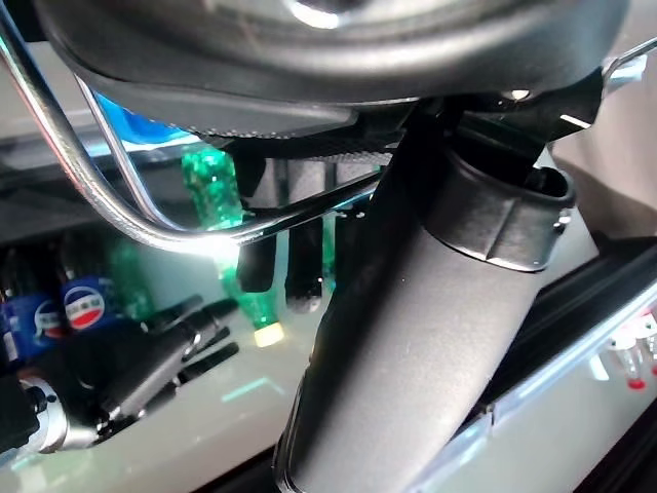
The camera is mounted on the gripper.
What depth would a depth sensor at the camera report for the spot at (583, 339)? Roughly is fine. 0.47m
Please report the distance between the lens and the spot at (284, 359). Roughly is fine. 0.58m
Tell me the distance from the viewpoint to the spot at (200, 194). Roughly is fine. 0.39m
If you stretched a string from the spot at (632, 306) straight to the spot at (583, 339), how long would it be? Roughly is fine. 0.13m
